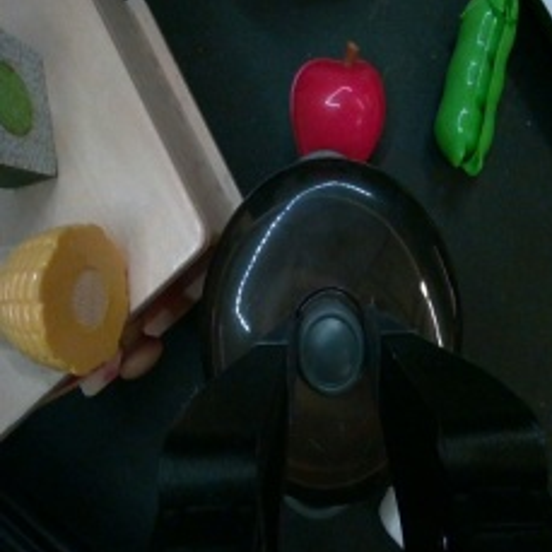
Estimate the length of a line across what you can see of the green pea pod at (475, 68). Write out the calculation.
Actual size ~ 3.0 cm
Endpoints: (450, 63), (504, 75)
Size in the image = sqrt((504 - 450)**2 + (75 - 63)**2) = 55 px
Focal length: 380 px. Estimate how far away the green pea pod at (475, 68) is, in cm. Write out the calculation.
Depth = focal length * actual size / size in the image = 380 * 3.0 / 55 = 20.7 cm
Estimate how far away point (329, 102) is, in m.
0.198
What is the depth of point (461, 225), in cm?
24.3
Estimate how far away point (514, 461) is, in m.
0.071
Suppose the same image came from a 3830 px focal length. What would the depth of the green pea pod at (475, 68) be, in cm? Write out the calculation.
Depth = focal length * actual size / size in the image = 3830 * 3.0 / 55 = 208.9 cm
